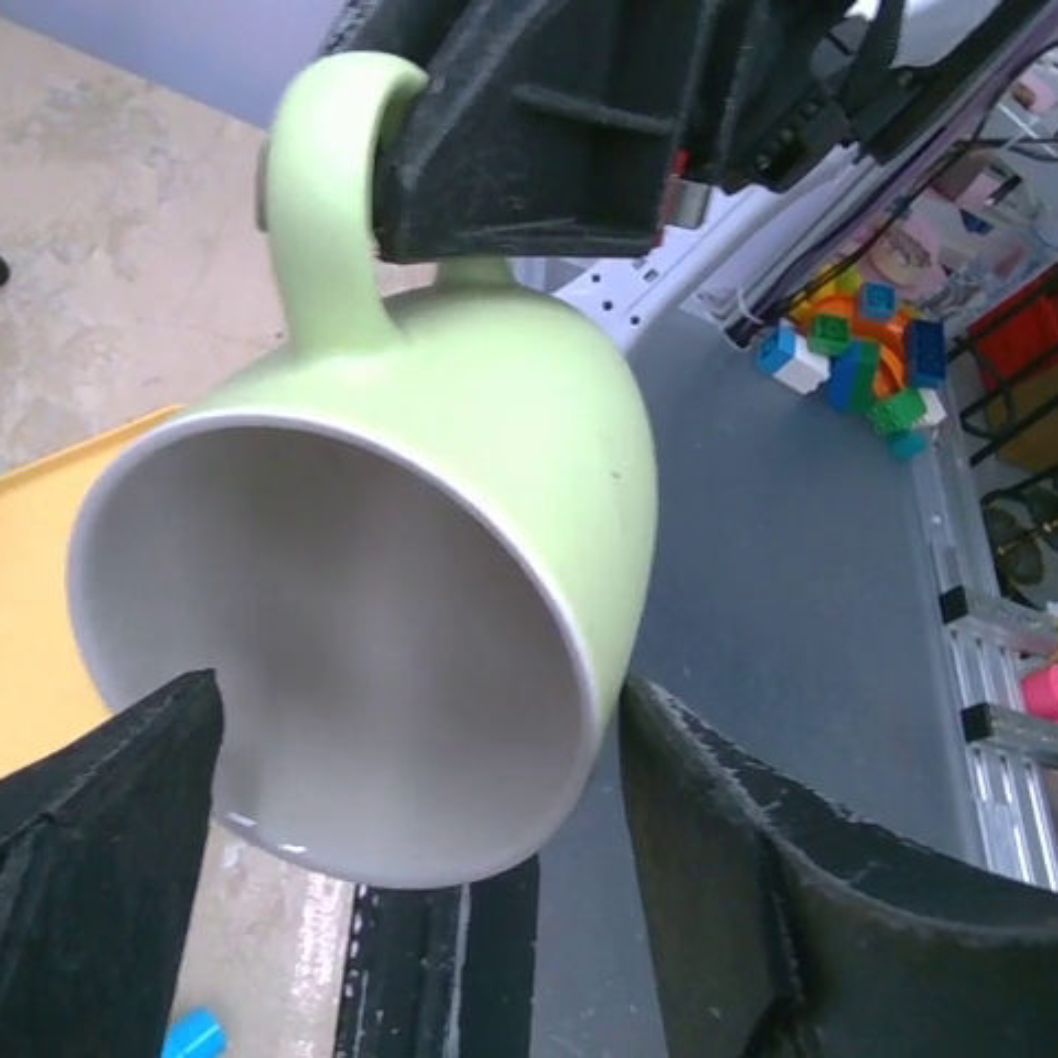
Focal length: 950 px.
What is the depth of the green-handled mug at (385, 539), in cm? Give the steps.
Physical size: about 10.3 cm
Edge pixels: (240, 834), (513, 280)
Size in pixels = sqrt((513 - 240)^2 + (834 - 280)^2) = 618 px
Depth = focal length * physical size / size in pixels = 950 * 10.3 / 618 = 15.8 cm
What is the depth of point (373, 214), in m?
0.129
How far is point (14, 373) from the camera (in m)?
0.587
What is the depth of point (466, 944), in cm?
53.8
